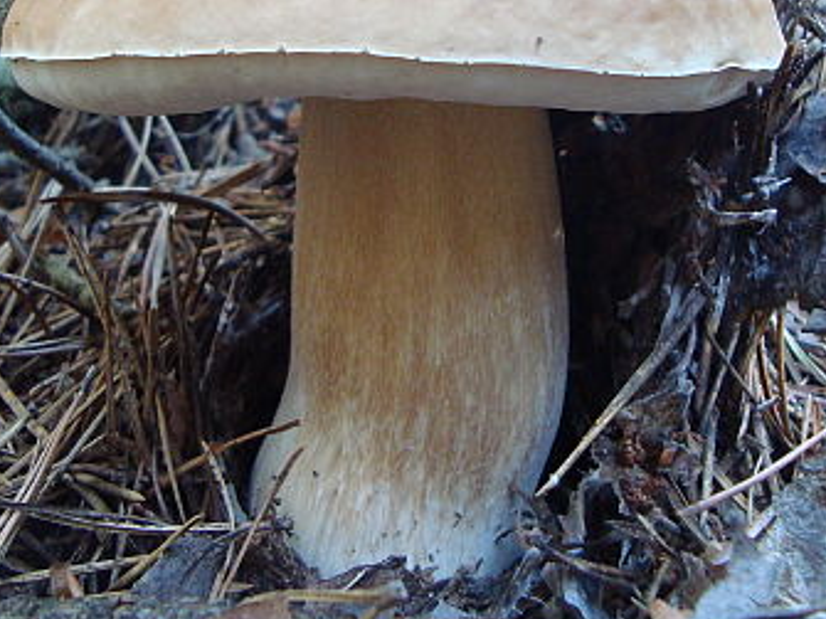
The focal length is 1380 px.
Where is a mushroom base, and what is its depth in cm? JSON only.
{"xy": [420, 331], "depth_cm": 24.8}
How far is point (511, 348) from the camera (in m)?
0.250
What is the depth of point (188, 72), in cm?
20.0
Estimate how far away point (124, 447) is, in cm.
25.6
